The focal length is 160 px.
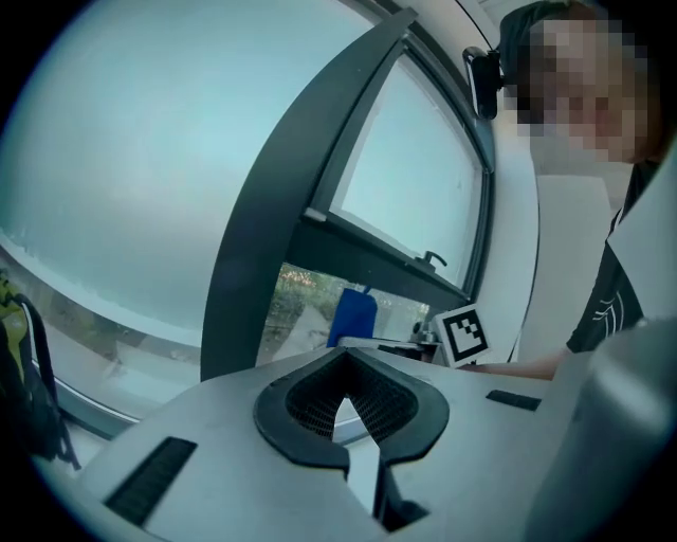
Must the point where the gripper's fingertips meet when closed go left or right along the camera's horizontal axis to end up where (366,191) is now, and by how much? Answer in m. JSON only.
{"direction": "right", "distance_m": 0.052}

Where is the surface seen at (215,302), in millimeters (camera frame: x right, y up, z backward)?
(-147, -38, -156)

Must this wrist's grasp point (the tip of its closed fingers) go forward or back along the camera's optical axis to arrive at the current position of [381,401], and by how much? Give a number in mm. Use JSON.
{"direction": "back", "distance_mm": 39}

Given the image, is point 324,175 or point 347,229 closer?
point 324,175

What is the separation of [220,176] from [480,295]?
105.8 cm

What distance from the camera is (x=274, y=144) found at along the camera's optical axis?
15.6 centimetres

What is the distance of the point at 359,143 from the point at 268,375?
0.45 m

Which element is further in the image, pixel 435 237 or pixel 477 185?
pixel 477 185

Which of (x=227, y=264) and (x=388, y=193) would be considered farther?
(x=388, y=193)

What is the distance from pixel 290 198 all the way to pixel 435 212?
0.54 metres

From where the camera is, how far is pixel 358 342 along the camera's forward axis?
0.19 meters

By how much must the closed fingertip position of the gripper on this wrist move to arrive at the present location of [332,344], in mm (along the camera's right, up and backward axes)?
(-20, -50, -98)

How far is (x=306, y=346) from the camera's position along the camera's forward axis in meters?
0.40

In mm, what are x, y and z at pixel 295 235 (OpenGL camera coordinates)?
(-74, 55, -248)

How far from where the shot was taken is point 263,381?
0.06 metres

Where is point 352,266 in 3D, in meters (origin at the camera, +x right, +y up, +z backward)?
(0.023, 0.007, -0.320)

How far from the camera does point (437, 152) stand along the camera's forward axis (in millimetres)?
479

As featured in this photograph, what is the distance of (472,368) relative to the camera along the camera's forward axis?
153mm

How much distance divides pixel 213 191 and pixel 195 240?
3.36 inches

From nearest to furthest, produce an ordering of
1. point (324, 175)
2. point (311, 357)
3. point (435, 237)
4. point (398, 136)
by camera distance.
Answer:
point (311, 357) < point (324, 175) < point (398, 136) < point (435, 237)

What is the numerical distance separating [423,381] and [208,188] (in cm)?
33.6

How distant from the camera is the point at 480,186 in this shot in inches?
26.63

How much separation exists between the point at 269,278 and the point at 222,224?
0.14 metres

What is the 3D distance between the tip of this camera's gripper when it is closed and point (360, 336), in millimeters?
109

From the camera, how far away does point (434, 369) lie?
0.237 feet

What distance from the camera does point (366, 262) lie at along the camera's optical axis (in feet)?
1.10

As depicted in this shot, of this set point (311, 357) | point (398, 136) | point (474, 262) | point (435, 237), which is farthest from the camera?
point (474, 262)
